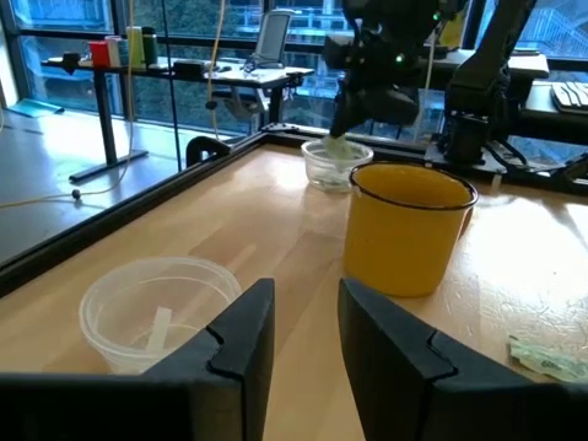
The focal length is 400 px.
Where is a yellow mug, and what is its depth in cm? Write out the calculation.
Location: (408, 258)
Edges: (347, 225), (458, 234)
Apparent size = sqrt((458 - 347)**2 + (234 - 225)**2) = 111 px
Actual size ~ 9.5 cm
Depth = focal length * actual size / apparent size = 400 * 9.5 / 111 = 34.2 cm
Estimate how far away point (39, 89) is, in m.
4.273
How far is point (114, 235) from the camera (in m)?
0.446
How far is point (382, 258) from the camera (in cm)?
35.1
